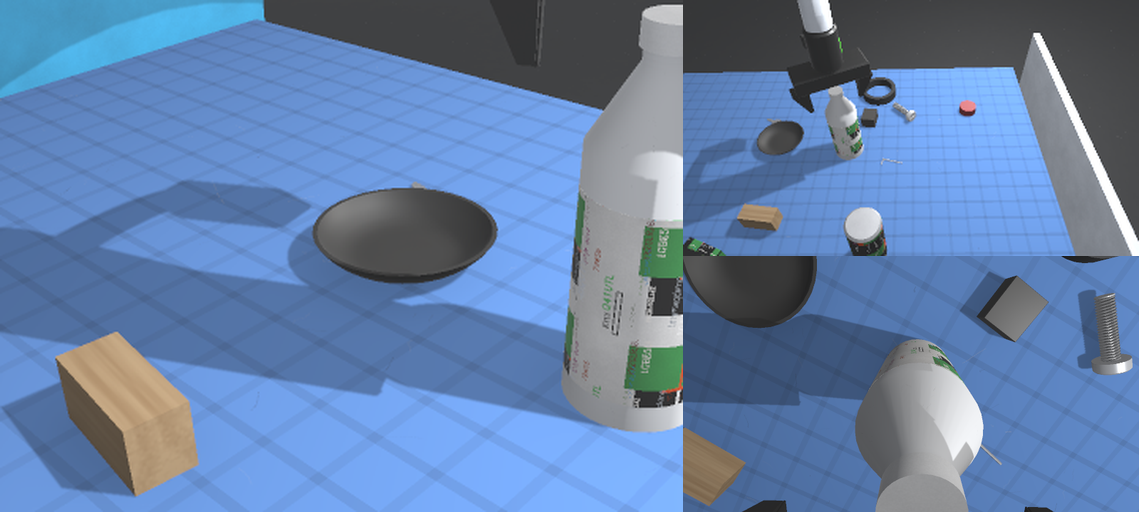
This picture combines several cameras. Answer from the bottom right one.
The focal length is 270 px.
How far back from the lens is the bowl near 752,286?
Answer: 24.6cm
Length of the straight line joining the bowl near 752,286 and the block near 1012,308?
Answer: 23.4cm
Looking at this photo, is the spot at 953,318 or the bottle near 918,425 farther from where the picture was taken?
Answer: the spot at 953,318
